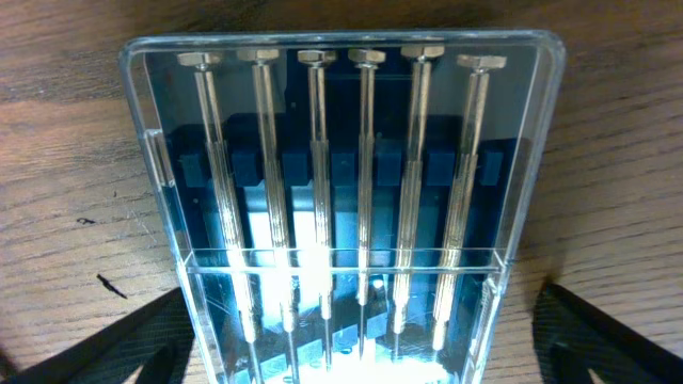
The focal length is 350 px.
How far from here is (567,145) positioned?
7.8 cm

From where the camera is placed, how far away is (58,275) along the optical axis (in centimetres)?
9.8

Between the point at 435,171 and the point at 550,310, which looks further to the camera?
the point at 550,310

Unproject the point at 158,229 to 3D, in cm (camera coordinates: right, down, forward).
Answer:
(-4.7, 1.0, 9.1)

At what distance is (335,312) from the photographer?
0.257 feet

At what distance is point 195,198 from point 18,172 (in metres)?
0.052

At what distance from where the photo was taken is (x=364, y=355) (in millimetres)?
82

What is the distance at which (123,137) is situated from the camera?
80 millimetres

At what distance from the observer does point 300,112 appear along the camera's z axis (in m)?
0.063

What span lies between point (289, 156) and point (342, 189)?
1.2 centimetres

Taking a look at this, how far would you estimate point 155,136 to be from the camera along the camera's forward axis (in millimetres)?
66

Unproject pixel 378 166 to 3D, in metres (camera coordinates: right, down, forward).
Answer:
(0.007, -0.004, 0.065)

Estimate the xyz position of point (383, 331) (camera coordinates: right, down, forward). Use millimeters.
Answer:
(10, 33, 80)

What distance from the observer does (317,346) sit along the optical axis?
0.268 ft

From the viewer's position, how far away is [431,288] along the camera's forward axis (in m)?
0.075

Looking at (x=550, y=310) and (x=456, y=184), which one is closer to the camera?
(x=456, y=184)

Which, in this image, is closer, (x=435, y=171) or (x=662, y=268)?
(x=435, y=171)

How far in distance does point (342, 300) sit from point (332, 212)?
0.070 ft

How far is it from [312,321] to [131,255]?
0.054m

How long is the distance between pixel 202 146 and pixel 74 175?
4.3cm

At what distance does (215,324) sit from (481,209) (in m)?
0.064
